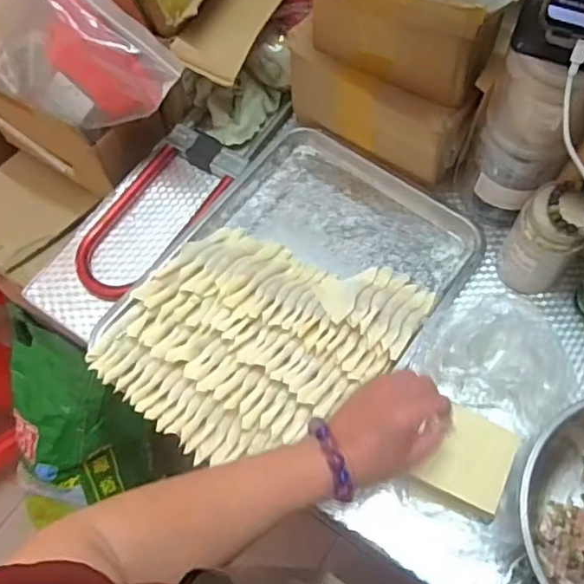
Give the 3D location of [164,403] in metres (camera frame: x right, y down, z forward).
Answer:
(-0.130, 0.115, 0.643)

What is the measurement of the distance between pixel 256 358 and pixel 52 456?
57.6 centimetres

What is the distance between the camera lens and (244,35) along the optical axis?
723 mm

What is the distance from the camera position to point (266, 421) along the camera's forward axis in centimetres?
61.5

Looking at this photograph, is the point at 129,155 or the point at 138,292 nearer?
the point at 138,292

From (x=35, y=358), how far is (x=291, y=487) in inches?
27.31

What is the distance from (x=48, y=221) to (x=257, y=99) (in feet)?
1.272

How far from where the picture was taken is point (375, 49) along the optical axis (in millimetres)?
605

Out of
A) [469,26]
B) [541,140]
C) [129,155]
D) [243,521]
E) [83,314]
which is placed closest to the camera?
[243,521]

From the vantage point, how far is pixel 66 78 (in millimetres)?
728

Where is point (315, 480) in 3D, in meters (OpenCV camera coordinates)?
(0.020, 0.149, 0.483)

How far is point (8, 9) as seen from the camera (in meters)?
0.675

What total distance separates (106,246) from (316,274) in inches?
10.18

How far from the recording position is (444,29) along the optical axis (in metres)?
0.529

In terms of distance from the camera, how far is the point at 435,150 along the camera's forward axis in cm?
67.1

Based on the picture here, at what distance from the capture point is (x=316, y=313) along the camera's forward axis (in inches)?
26.33

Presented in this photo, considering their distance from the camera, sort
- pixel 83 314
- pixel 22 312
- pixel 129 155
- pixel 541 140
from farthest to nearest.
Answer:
pixel 22 312
pixel 129 155
pixel 83 314
pixel 541 140

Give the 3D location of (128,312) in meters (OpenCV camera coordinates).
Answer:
(-0.177, 0.022, 0.685)

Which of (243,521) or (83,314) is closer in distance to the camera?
(243,521)

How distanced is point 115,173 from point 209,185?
0.135 m

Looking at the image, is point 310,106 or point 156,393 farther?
point 310,106

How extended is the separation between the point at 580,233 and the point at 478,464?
24.6 centimetres

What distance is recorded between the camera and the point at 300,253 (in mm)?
743
